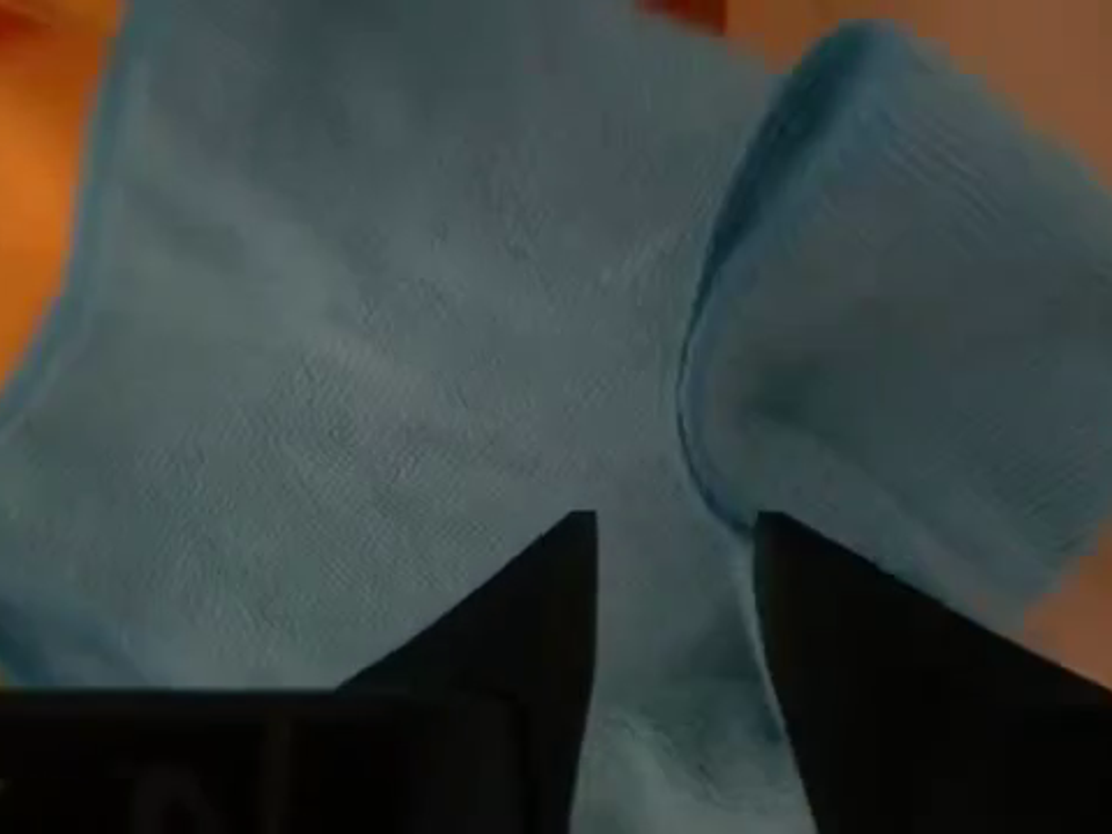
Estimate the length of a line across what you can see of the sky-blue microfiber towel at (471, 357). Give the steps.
Real size ≈ 20.5 cm
Edges: (77, 252), (1093, 524)
Size in pixels = √((1093 − 77)² + (524 − 252)²) = 1052 px
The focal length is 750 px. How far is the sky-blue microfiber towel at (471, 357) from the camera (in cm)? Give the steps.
Distance = focal length × real size / size in pixels = 750 × 20.5 / 1052 = 14.6 cm
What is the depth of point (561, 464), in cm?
15.3
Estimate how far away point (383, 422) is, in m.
0.155
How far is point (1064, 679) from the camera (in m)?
0.062
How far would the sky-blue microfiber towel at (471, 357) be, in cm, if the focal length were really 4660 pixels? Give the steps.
Distance = focal length × real size / size in pixels = 4660 × 20.5 / 1052 = 90.8 cm
